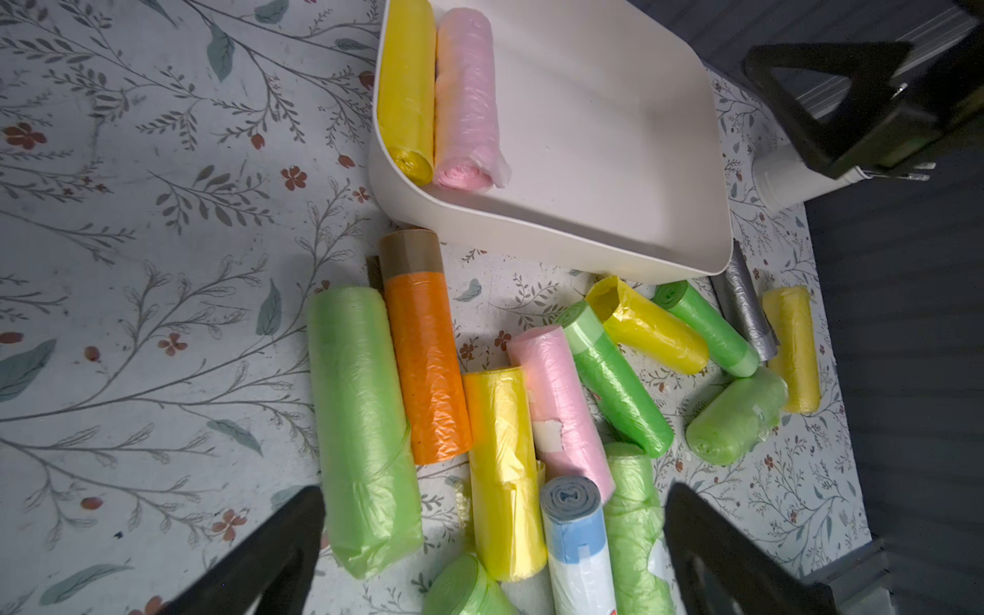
Is the gripper's left side, from the camera's view, the side facing the orange roll located at (425, 361)?
Yes.
To push the light green roll located at (362, 427) away from the gripper, which side of it should your hand go on, left or right, as seen from the camera?
Right.
